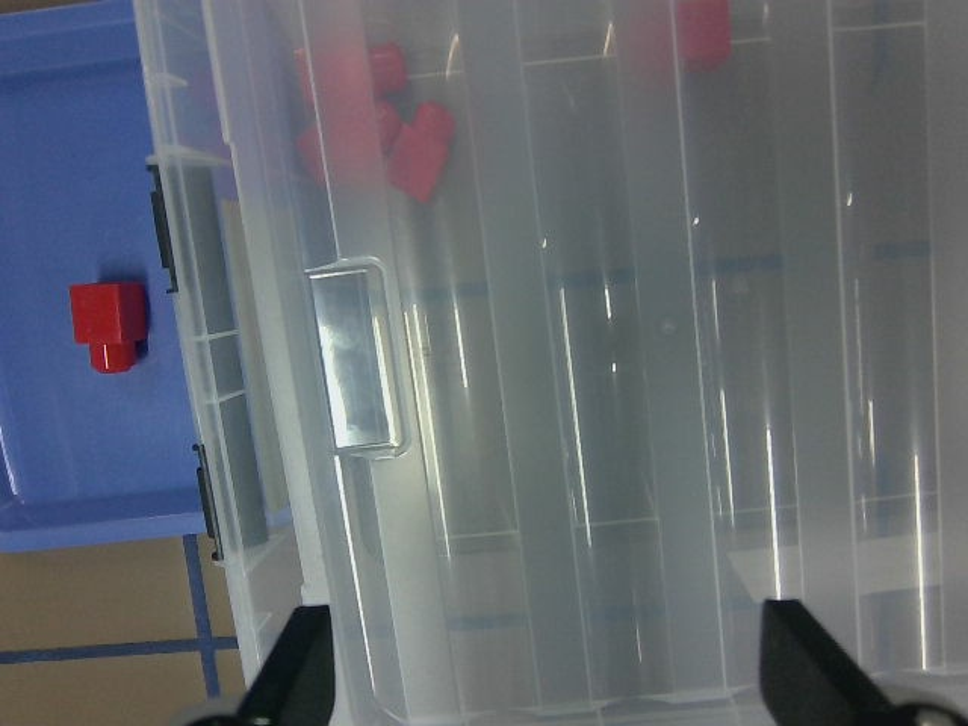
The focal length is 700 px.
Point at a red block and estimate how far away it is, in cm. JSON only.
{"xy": [109, 321], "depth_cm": 43.5}
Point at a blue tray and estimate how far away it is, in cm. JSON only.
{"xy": [61, 182], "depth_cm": 45.0}
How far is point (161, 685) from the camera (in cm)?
50.6
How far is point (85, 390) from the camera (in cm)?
47.1
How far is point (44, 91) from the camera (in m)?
0.441
